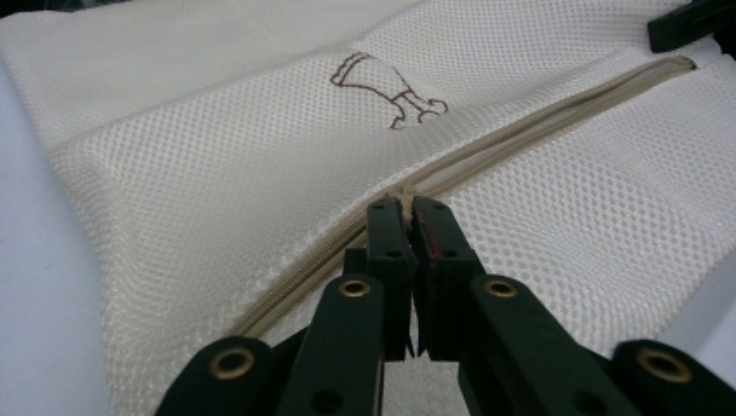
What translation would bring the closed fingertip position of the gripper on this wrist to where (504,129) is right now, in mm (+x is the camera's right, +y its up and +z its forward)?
(63, 50, 87)

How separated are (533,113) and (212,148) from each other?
18.7 cm

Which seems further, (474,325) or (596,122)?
(596,122)

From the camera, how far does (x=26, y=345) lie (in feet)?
0.541

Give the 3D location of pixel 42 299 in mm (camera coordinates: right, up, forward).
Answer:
(-155, -43, 178)

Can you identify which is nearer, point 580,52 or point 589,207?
point 589,207

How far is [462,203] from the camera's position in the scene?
0.173 meters

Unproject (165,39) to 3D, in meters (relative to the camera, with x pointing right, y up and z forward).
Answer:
(-0.173, 0.145, 0.320)

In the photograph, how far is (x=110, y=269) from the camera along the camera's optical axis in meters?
0.167

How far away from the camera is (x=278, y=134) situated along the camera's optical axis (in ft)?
0.774

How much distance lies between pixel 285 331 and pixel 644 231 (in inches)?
7.26

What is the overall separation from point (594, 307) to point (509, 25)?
0.222 m

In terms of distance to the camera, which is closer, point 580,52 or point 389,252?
point 389,252

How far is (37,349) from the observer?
0.164 metres

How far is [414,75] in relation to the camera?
0.926 ft

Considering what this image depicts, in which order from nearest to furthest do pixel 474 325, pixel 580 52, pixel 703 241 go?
pixel 474 325 < pixel 703 241 < pixel 580 52

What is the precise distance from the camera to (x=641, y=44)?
0.262 m

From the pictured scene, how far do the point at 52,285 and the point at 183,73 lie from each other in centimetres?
18.0

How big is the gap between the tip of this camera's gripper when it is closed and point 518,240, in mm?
82

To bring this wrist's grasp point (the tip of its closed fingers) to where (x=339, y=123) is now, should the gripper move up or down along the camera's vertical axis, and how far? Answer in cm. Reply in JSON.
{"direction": "up", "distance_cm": 6.3}

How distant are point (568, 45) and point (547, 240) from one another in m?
0.175

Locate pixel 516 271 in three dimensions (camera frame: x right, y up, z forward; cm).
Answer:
(6.2, -2.6, 15.7)

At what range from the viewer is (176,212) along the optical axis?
200mm

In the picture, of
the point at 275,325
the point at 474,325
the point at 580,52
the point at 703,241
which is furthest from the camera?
the point at 580,52

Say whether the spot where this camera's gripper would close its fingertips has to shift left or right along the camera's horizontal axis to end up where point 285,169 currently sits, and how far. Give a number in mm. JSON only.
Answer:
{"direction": "left", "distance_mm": 59}

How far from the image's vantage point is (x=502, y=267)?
15.5 cm

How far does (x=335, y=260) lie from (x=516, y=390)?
8.5cm
